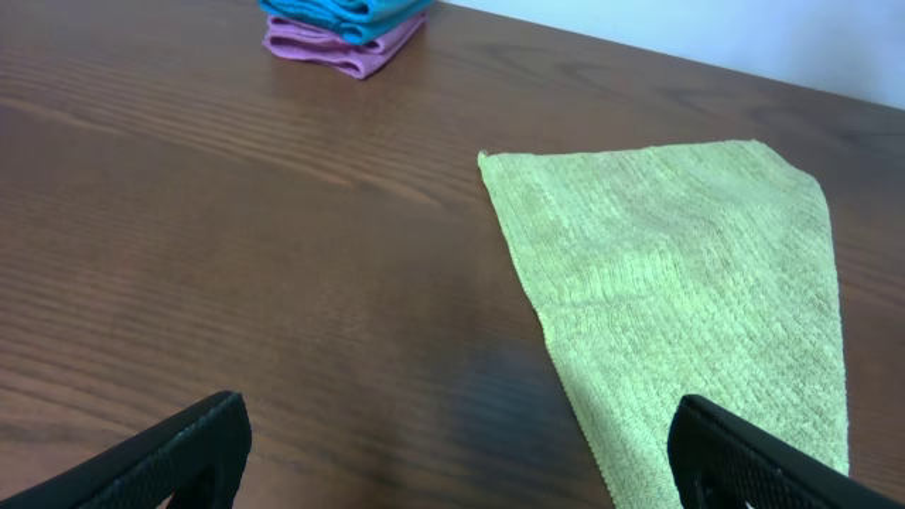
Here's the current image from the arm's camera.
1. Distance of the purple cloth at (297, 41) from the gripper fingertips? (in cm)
roughly 40.8 centimetres
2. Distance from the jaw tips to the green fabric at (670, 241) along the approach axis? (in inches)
Approximately 9.2 inches.
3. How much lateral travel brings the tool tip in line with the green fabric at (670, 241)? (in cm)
Looks like 15.6 centimetres to the right.
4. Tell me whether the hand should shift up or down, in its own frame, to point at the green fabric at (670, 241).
The gripper should go down.
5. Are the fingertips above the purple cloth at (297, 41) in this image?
No.
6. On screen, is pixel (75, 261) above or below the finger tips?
Pixel (75, 261) appears above the finger tips in the shot.
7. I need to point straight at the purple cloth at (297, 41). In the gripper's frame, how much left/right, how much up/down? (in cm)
Move 14.1 centimetres to the left and 6.4 centimetres up.
